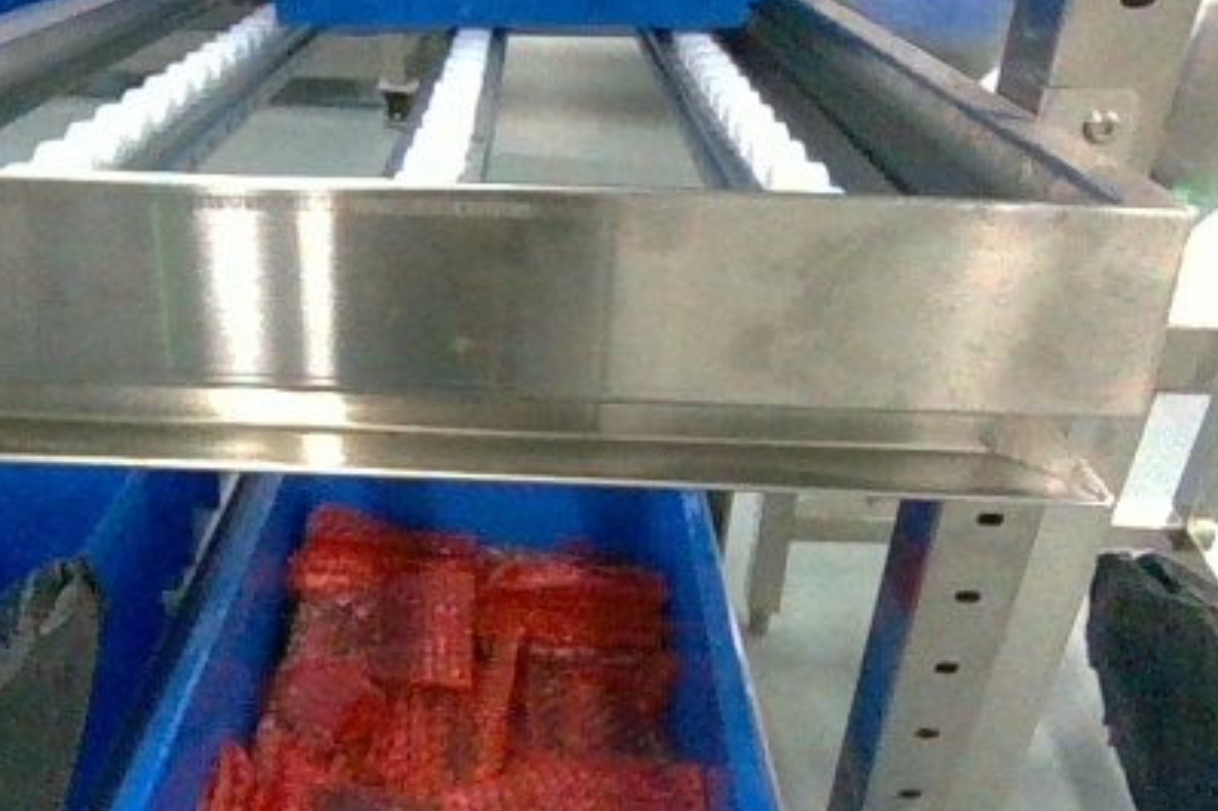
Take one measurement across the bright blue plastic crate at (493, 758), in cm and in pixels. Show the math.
True size ≈ 35.2 cm
Edges: (136, 758), (763, 758)
Apparent size = 763 − 136 = 627 px
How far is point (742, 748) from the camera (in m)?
0.705
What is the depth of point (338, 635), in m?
0.914
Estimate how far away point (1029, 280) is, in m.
0.359
